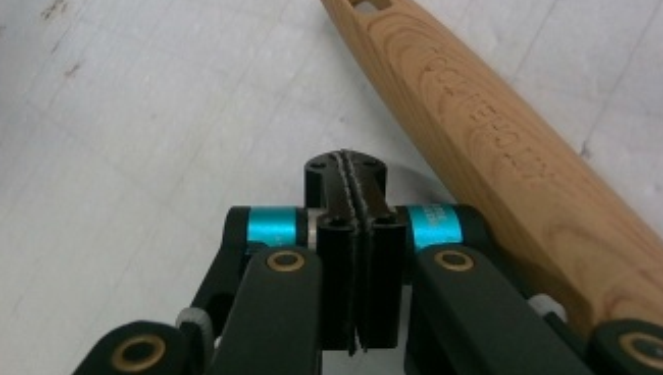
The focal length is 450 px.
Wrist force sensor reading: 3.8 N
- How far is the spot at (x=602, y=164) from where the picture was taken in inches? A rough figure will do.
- About 4 in
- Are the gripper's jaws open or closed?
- The gripper's jaws are closed together.
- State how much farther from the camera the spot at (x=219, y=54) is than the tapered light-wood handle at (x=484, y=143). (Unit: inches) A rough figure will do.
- About 3 in
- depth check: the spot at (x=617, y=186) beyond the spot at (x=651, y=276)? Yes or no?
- Yes
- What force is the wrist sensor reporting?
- The wrist sensor is reporting a force of 3.8 N.
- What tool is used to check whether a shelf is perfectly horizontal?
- A spirit level
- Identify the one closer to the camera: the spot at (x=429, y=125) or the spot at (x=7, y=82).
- The spot at (x=429, y=125)
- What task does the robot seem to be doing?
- Possibly reaching for a wooden-handled object
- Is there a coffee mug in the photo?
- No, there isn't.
